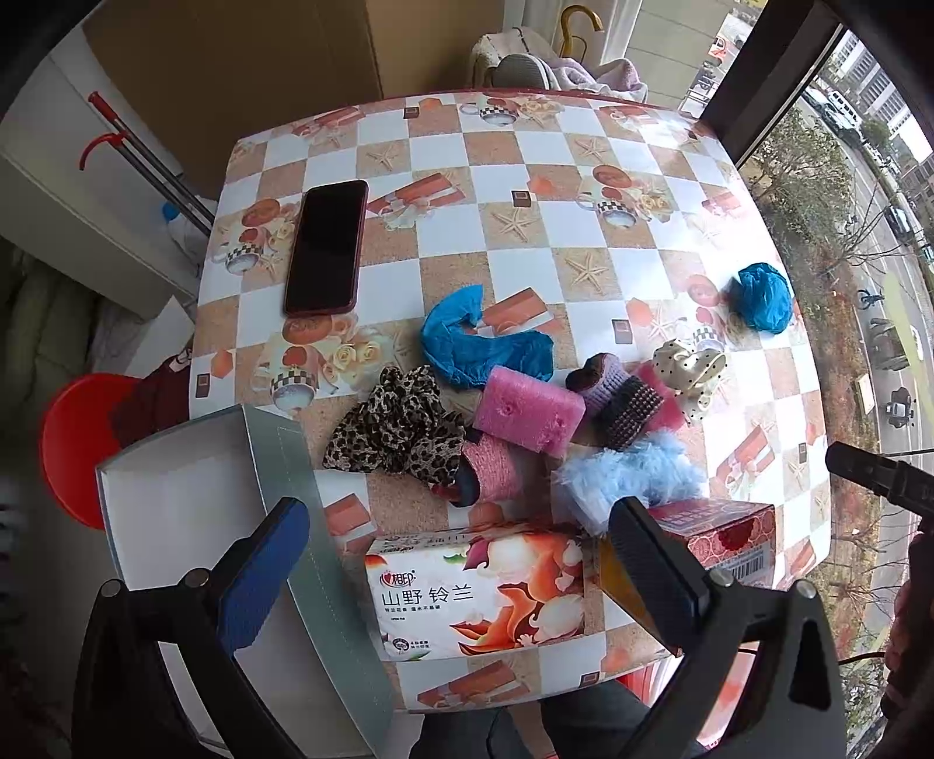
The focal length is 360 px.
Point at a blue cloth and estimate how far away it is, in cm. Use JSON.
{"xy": [465, 359], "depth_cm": 29.1}
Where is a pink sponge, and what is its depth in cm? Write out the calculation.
Pixel: (536, 414)
Edge pixels: (482, 395), (575, 429)
Apparent size = √((575 - 482)² + (429 - 395)²) = 99 px
Physical size ≈ 6.9 cm
Depth = focal length × physical size / apparent size = 360 × 6.9 / 99 = 25.1 cm
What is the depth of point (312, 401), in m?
0.31
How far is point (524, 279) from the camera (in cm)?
32.7
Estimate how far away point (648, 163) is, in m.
0.36
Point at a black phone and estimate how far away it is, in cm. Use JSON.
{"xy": [328, 233], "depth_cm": 32.5}
